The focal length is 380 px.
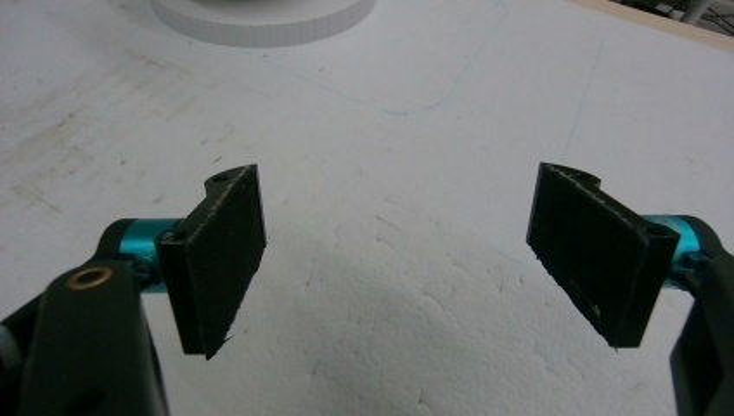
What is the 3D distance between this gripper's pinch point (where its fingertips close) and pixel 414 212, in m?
0.06

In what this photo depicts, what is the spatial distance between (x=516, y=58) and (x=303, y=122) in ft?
0.50

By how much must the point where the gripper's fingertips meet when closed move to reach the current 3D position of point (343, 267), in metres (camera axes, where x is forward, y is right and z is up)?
(0.040, -0.018, -0.018)

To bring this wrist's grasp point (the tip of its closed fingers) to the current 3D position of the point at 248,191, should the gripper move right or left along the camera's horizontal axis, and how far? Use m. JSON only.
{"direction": "left", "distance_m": 0.041}

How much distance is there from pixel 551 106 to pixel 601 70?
0.06 meters

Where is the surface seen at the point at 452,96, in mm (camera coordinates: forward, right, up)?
(222, 51, 66)

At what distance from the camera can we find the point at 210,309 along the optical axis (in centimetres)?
7.7

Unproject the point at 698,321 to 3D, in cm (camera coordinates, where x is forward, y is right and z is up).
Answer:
(6.6, 5.8, -2.0)

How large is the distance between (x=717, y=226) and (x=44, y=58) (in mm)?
374

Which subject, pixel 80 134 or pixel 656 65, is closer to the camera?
pixel 80 134

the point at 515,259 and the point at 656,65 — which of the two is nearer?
the point at 515,259

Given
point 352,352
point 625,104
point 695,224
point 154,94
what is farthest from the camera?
point 625,104

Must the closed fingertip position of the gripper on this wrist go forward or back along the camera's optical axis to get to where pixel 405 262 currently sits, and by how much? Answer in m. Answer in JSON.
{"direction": "forward", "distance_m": 0.044}

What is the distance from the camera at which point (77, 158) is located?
17.7 centimetres

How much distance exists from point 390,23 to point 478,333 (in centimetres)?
21.8

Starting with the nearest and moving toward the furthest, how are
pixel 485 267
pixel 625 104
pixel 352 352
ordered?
pixel 352 352 < pixel 485 267 < pixel 625 104

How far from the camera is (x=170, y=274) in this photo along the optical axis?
0.234ft

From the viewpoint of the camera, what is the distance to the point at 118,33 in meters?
0.24

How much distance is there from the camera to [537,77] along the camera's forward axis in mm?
239

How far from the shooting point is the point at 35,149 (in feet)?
0.59

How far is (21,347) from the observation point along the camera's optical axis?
0.06 metres

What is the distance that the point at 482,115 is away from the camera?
0.21 meters

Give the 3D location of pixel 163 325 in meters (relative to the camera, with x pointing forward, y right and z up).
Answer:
(0.132, -0.071, -0.041)

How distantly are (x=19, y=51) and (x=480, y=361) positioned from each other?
302mm

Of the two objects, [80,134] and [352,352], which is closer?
[352,352]

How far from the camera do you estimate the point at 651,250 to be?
0.229ft

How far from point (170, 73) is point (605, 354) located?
25.6 cm
